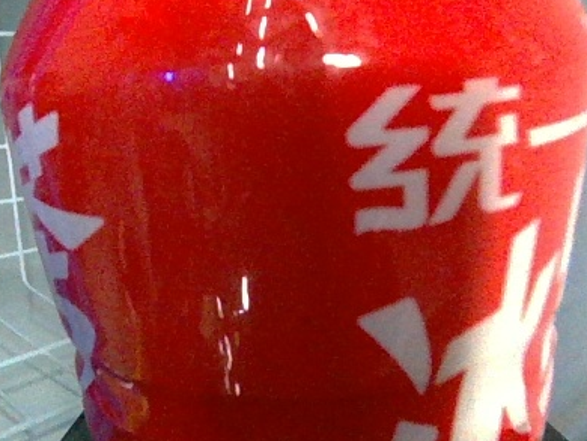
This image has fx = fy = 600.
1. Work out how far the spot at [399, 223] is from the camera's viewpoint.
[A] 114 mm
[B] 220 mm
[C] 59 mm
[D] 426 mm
C
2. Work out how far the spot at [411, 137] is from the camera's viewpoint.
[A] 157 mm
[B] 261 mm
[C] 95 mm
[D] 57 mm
D
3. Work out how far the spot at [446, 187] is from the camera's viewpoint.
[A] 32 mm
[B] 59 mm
B
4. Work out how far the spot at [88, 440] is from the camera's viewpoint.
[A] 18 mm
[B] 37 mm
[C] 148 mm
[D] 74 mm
D
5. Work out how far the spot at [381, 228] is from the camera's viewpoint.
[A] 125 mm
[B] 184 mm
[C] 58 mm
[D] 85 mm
C
